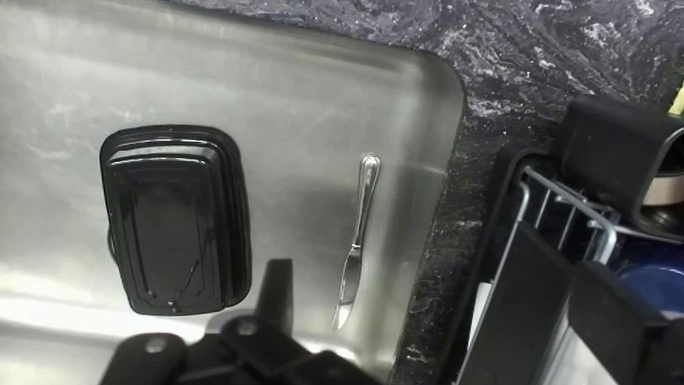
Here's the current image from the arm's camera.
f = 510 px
the sink depth estimate ... 53.0 cm
lens-to-rack distance ... 29.5 cm
the black dish length estimate ... 22.0 cm
true width of the black dish ... 14.9 cm
the knife at (355, 248) to the sink at (298, 95) dist ... 19.0 cm
